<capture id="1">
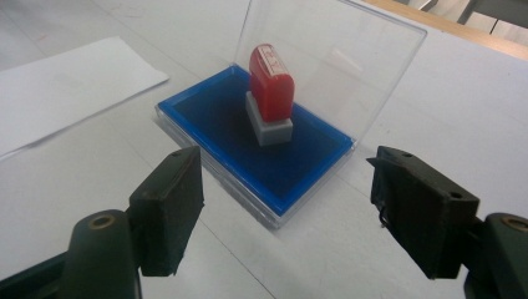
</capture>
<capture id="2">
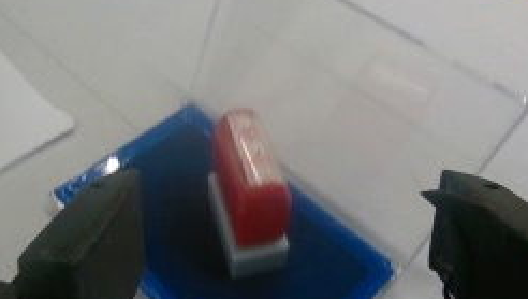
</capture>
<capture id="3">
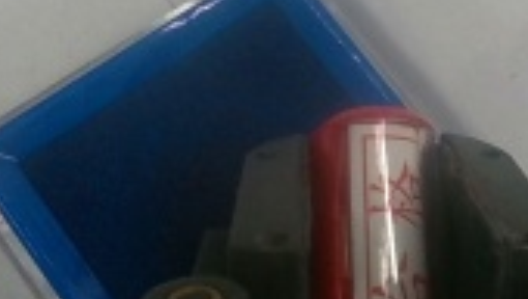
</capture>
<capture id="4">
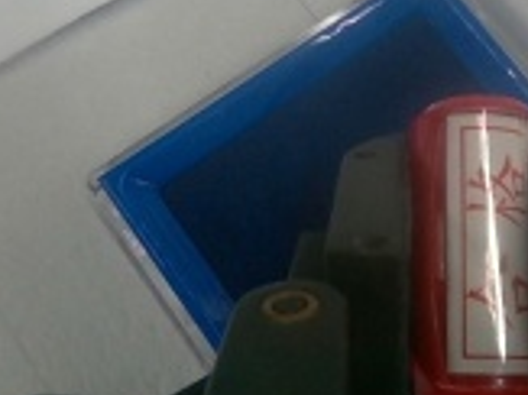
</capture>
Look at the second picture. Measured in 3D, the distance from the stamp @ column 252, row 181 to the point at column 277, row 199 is 12 mm.
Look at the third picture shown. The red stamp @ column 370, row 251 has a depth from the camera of 89 mm.
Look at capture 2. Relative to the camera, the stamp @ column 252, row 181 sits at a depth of 159 mm.
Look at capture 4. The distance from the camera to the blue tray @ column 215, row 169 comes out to 144 mm.
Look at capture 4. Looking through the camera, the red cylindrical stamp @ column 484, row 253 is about 85 mm away.
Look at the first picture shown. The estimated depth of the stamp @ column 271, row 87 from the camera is 166 mm.
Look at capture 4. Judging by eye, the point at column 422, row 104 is 142 mm from the camera.
